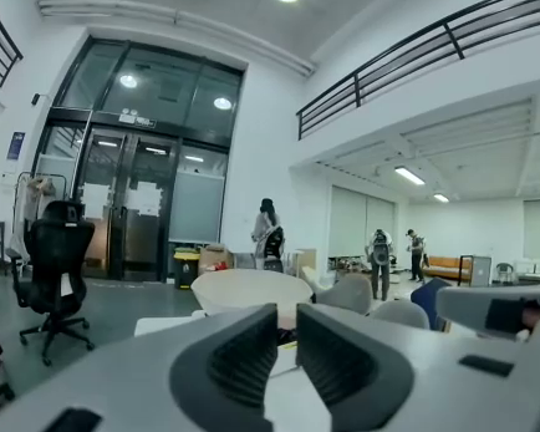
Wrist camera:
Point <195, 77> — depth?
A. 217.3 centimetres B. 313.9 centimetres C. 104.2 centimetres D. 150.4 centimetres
B

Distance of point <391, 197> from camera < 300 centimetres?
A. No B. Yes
A

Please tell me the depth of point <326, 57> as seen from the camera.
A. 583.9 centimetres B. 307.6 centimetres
B

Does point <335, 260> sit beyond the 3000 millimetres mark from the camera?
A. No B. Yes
B

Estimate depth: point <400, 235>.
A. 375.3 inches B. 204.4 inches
B

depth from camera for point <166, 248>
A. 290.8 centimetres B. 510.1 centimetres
A

